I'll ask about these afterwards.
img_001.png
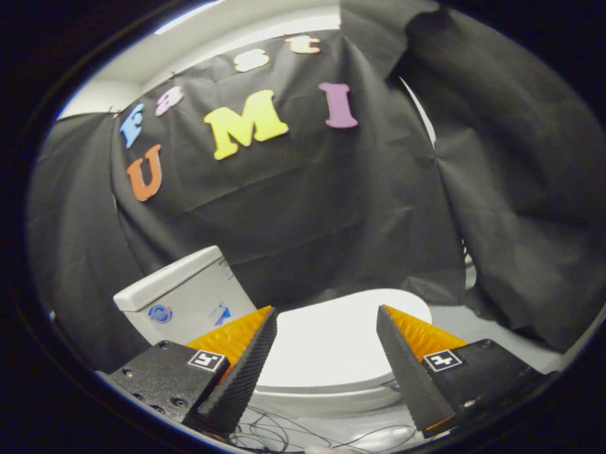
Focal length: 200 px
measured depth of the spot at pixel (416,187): 875 millimetres.
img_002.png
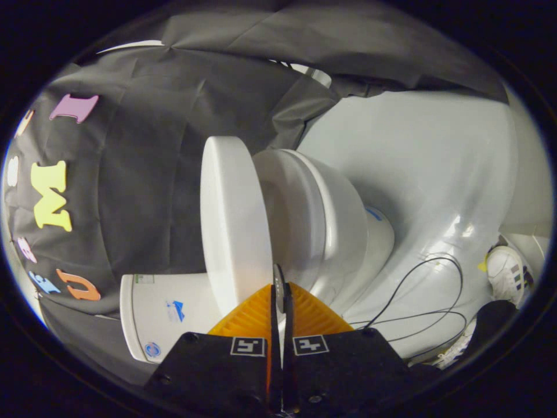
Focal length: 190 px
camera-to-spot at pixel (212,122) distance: 772 millimetres.
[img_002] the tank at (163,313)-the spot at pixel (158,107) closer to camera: The tank at (163,313).
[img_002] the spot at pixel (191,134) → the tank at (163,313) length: 841 millimetres.
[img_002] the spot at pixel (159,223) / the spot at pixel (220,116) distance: 687 millimetres.
